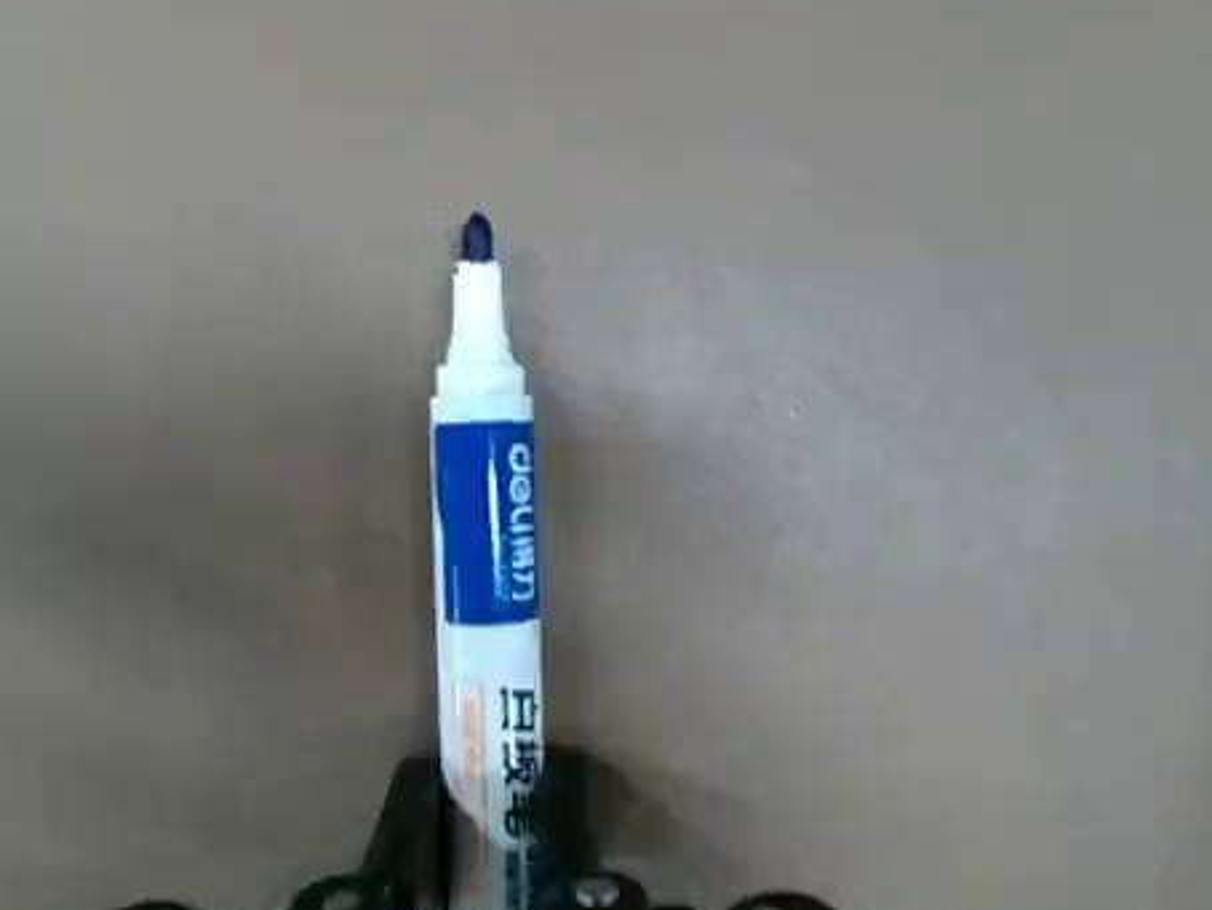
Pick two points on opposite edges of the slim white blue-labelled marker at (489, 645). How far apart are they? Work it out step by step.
True size: about 1.4 cm
Endpoints: (439, 647), (540, 644)
Size in the image = sqrt((540 - 439)^2 + (647 - 644)^2) = 101 px
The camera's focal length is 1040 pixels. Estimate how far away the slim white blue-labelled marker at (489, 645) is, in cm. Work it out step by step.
Distance from the camera = focal length * true size / size in the image = 1040 * 1.4 / 101 = 14.4 cm
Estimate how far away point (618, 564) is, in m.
0.15
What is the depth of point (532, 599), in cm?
14.1
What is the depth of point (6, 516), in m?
0.16
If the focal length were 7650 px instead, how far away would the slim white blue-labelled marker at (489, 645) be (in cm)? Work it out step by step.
Distance from the camera = focal length * true size / size in the image = 7650 * 1.4 / 101 = 106.0 cm
